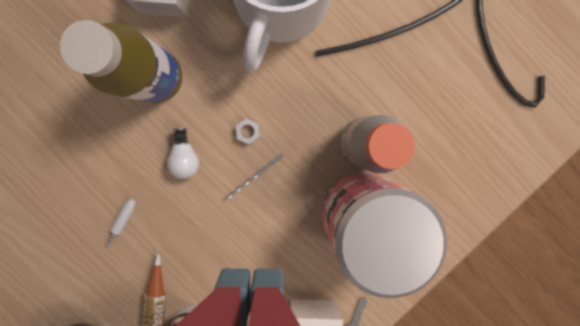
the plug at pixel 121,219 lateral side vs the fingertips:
left
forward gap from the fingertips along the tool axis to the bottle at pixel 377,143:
13.7 cm
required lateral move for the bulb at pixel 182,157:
left
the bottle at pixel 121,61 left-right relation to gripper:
left
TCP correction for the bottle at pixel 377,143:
7.2 cm to the right, 3.9 cm up
